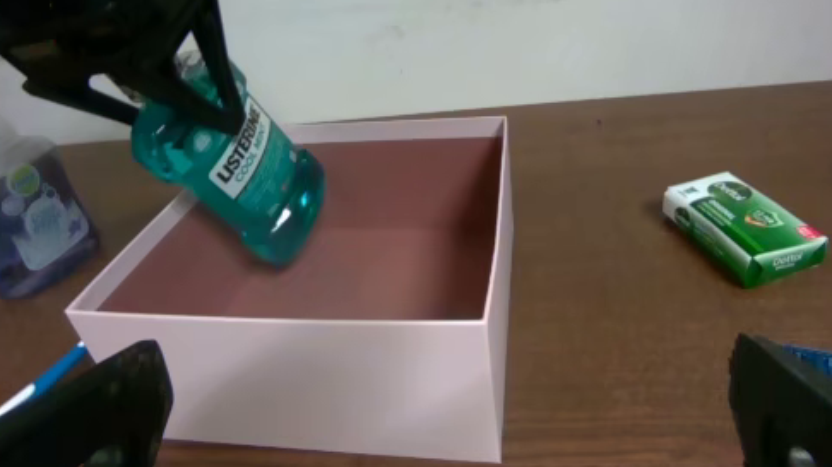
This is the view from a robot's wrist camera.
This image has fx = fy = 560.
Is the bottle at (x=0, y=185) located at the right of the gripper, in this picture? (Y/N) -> N
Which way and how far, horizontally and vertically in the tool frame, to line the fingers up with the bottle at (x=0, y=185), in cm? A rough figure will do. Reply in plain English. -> The in-plane displacement from the gripper axis to the bottle at (x=0, y=185) amounts to 31 cm left and 10 cm down.
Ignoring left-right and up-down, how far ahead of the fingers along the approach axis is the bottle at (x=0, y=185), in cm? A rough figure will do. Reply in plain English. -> Measured along the approach axis, the fingertips are short of the bottle at (x=0, y=185) by 28 cm.
